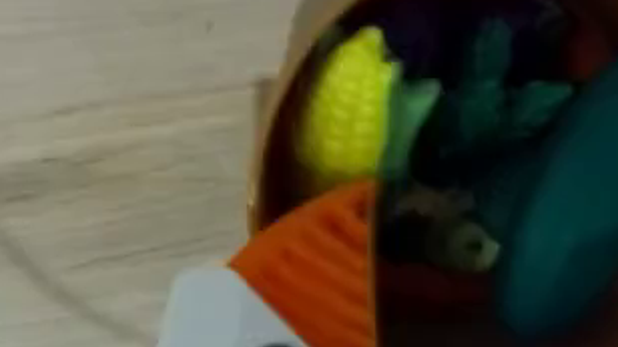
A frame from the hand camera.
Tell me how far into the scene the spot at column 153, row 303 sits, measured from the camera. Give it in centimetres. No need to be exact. Around 30 centimetres
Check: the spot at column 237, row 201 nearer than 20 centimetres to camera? No
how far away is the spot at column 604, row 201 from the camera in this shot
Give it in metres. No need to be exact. Around 0.20 metres
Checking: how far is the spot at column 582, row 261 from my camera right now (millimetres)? Around 209 millimetres
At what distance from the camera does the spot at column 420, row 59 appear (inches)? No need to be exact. Around 9 inches
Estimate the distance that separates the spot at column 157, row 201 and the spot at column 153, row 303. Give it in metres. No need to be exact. Around 0.04 metres
